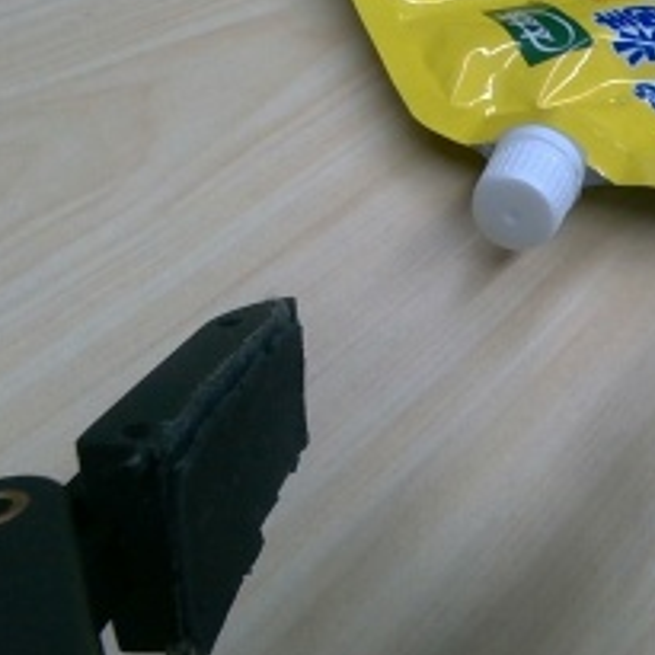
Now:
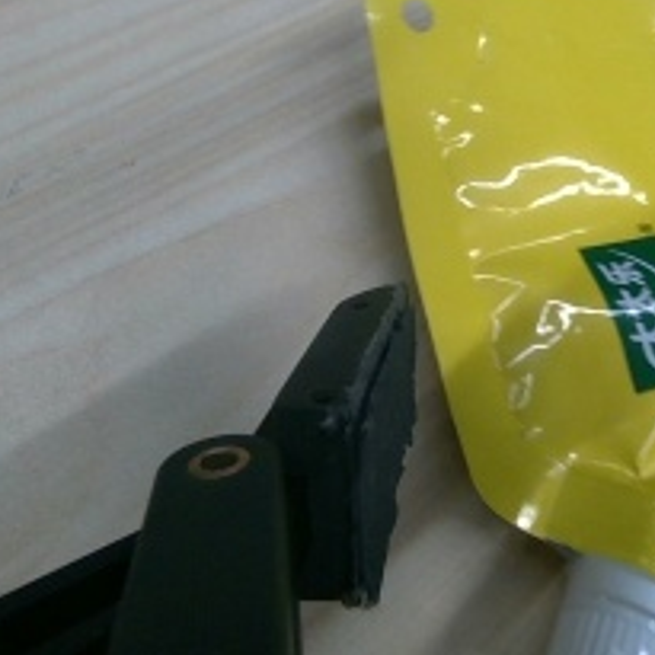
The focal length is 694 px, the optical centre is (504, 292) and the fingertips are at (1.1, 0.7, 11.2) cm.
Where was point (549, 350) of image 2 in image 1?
[467, 59]
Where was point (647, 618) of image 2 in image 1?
[549, 145]
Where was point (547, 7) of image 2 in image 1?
out of view
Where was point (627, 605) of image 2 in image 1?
[534, 138]
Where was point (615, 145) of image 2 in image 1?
out of view
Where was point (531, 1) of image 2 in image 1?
out of view
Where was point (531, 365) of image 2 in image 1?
[453, 66]
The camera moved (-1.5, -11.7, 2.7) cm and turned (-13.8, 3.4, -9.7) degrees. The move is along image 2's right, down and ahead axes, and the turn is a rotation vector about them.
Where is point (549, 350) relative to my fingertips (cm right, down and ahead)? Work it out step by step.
In image 1: (467, 59)
Lens distortion: small
With the camera's turn undone = (467, 59) rotated by (13.8, -3.4, 9.7) degrees = (479, -155)
Parallax in y = -155 - 350 = -505 px
Pixels from centre = -155 - 292 = -447 px
Depth = (focal length × move down - pixels from centre × move ahead) / parallax = (694 × (-11.7) - (-447) × 2.7) / (-505) = (-8119.8 - (-1206.9)) / (-505) = -6912.9 / (-505) = 13.7 cm
Right of the camera = (x - centre x) × depth / focal length = (549 - 504) × 13.7 / 694 = 0.9 cm
Down from the camera = (y - centre y) × depth / focal length = (350 - 292) × 13.7 / 694 = 1.1 cm
Offset = (right, down, depth) - fingertips = (0.9, 1.1, 13.7) - (1.1, 0.7, 11.2) = (-0.2, 0.4, 2.5) cm
If I closed now, would that point be between the fingertips? no
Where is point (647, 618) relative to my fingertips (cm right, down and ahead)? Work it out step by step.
In image 1: (549, 145)
Lens distortion: small
With the camera's turn undone = (549, 145) rotated by (13.8, -3.4, 9.7) degrees = (551, -34)
Parallax in y = -34 - 618 = -652 px
Pixels from centre = -34 - 292 = -326 px
Depth = (focal length × move down - pixels from centre × move ahead) / parallax = (694 × (-11.7) - (-326) × 2.7) / (-652) = (-8119.8 - (-880.2)) / (-652) = -7239.6 / (-652) = 11.1 cm
Right of the camera = (x - centre x) × depth / focal length = (647 - 504) × 11.1 / 694 = 2.3 cm
Down from the camera = (y - centre y) × depth / focal length = (618 - 292) × 11.1 / 694 = 5.2 cm
Offset = (right, down, depth) - fingertips = (2.3, 5.2, 11.1) - (1.1, 0.7, 11.2) = (1.2, 4.5, -0.1) cm
If I closed now, would that point be between the fingertips? no
